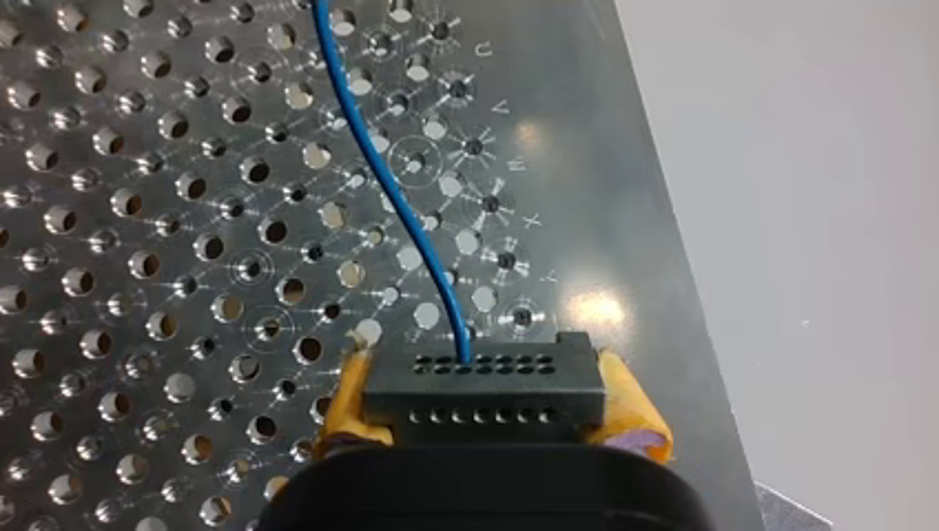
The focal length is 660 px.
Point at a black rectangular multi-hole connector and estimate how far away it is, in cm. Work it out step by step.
Location: (523, 397)
Opposite edges: (363, 390), (600, 386)
Span in the image = √((600 - 363)² + (390 - 386)²) = 237 px
Real span ≈ 3.7 cm
Distance from the camera = focal length · real span / span in the image = 660 · 3.7 / 237 = 10.3 cm
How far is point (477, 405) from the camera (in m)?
0.10
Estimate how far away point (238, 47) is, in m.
0.21
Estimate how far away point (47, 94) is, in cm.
20.7
